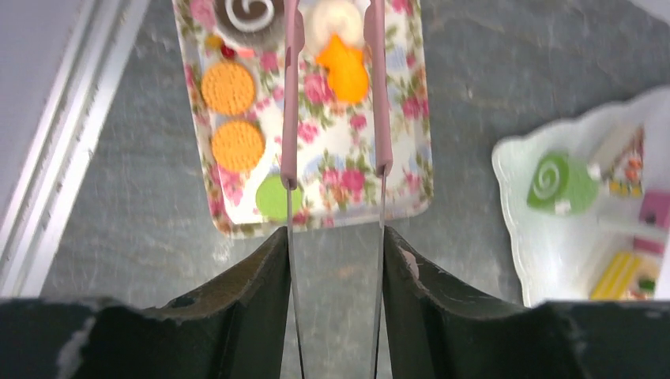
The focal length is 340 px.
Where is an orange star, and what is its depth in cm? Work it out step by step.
Position in the image: (344, 69)
Opposite edges: (329, 38), (361, 99)
Span in the image = √((361 − 329)² + (99 − 38)²) = 69 px
True span ≈ 5.7 cm
Distance = focal length × true span / span in the image = 340 × 5.7 / 69 = 28.1 cm
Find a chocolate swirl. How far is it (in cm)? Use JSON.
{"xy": [249, 14], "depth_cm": 27.5}
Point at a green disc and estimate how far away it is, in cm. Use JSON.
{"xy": [272, 197], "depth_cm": 32.4}
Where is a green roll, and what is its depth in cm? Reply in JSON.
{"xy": [561, 183], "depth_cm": 31.4}
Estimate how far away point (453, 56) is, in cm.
32.9
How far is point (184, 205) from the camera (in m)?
0.329
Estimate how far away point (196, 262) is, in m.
0.338
